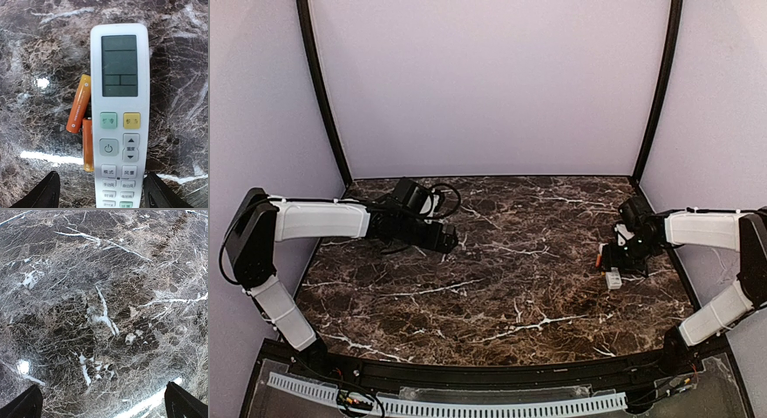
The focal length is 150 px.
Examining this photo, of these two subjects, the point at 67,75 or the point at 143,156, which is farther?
the point at 67,75

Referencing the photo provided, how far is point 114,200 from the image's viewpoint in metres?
0.098

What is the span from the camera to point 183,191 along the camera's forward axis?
0.108m

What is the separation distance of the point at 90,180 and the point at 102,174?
1.29 inches

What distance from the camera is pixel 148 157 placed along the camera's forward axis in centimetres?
10.9

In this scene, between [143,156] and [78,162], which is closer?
[143,156]

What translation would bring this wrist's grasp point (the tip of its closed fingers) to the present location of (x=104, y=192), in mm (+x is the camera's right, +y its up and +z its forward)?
(2, -14, 5)

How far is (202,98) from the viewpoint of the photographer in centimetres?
9.6

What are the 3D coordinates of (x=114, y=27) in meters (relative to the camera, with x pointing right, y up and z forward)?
(0.007, 0.047, 0.082)

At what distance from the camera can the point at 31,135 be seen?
0.124 m

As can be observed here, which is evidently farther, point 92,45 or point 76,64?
point 76,64

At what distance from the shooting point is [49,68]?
0.112 m

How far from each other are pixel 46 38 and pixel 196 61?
12.0cm

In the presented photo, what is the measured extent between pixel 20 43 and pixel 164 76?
0.413ft

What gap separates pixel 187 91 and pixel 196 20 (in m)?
0.058

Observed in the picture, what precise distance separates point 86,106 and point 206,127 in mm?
96

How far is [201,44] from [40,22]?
0.133m

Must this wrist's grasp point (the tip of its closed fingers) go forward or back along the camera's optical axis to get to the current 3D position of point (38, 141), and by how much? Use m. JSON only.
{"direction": "forward", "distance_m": 0.030}

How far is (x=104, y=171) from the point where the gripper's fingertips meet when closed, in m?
0.006

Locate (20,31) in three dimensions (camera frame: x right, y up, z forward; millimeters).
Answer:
(-77, 68, 112)

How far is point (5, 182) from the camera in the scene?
0.144m

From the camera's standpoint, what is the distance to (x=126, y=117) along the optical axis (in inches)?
3.48

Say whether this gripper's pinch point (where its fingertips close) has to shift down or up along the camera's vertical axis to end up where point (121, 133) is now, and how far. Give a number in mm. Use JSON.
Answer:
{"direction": "up", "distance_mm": 34}

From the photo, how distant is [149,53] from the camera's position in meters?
0.099

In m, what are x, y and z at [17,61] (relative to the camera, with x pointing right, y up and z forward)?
(-0.079, 0.039, 0.116)
